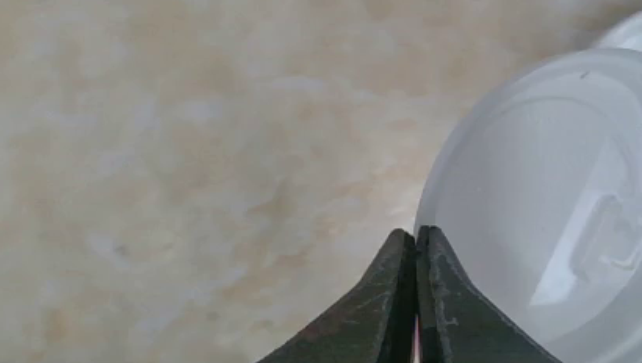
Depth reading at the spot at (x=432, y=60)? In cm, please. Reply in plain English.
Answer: Relative to the camera, the spot at (x=432, y=60) sits at a depth of 29.7 cm.
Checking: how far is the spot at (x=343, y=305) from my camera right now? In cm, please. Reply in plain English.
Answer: The spot at (x=343, y=305) sits 10.1 cm from the camera.
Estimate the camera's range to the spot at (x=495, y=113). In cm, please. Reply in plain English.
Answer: Judging by eye, the spot at (x=495, y=113) is 14.5 cm from the camera.
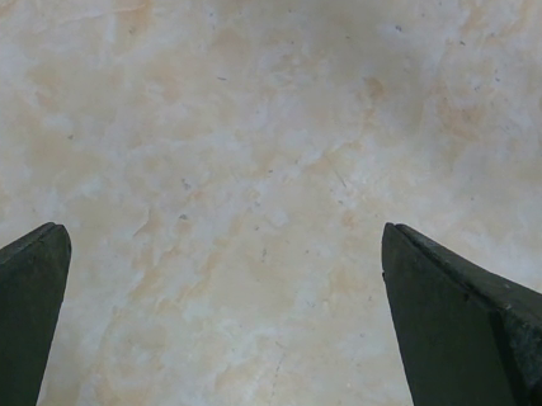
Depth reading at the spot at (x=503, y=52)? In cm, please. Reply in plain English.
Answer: Relative to the camera, the spot at (x=503, y=52) sits at a depth of 47.9 cm.
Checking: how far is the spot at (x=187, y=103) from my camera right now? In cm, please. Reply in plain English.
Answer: The spot at (x=187, y=103) sits 43.5 cm from the camera.
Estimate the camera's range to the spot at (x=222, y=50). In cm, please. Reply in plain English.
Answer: Judging by eye, the spot at (x=222, y=50) is 44.4 cm from the camera.
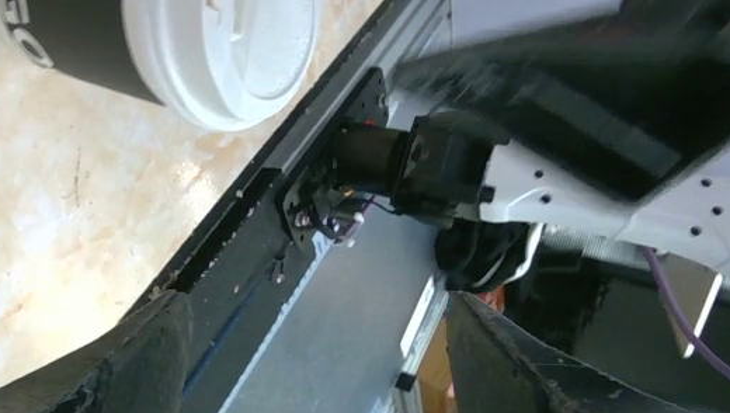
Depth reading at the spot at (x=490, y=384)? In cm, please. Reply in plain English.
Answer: Relative to the camera, the spot at (x=490, y=384) sits at a depth of 10.8 cm.
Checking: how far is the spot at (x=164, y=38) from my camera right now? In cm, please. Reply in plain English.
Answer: The spot at (x=164, y=38) sits 19.3 cm from the camera.
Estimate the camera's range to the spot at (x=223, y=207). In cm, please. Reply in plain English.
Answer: Judging by eye, the spot at (x=223, y=207) is 44.1 cm from the camera.
